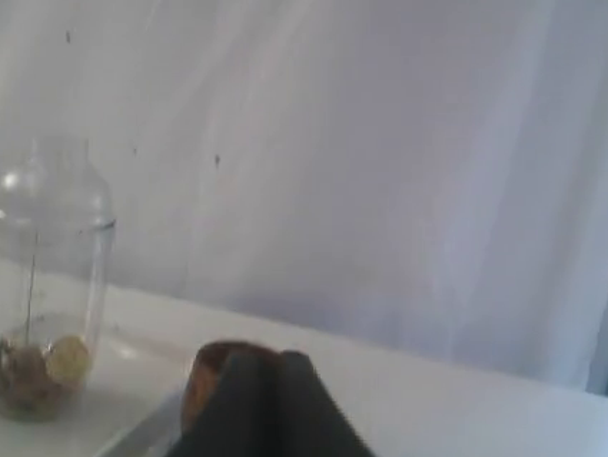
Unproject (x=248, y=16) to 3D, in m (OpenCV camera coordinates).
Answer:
(-0.058, -0.219, 0.731)

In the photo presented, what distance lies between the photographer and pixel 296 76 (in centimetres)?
73.9

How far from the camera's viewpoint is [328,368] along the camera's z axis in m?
0.66

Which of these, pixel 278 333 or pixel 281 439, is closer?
pixel 281 439

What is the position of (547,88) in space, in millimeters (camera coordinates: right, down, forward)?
(238, -138, 714)

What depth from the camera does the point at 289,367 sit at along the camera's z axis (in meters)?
0.11

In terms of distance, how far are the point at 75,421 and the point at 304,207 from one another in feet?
1.17

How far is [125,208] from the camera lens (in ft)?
2.62

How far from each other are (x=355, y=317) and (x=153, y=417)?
1.049 feet

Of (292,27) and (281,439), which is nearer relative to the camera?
(281,439)

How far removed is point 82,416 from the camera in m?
0.51

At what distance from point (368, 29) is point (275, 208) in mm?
210

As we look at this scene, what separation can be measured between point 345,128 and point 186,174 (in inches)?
7.20

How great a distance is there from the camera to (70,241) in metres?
0.45

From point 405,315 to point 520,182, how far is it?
18.5 cm

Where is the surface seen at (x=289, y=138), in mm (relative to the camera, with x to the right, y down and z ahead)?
(-15, -96, 754)

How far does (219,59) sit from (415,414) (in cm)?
40.8

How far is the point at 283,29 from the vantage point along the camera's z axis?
73.0cm

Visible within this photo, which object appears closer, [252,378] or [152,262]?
[252,378]

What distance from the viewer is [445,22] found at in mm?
709

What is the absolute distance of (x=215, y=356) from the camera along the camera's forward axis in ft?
1.58
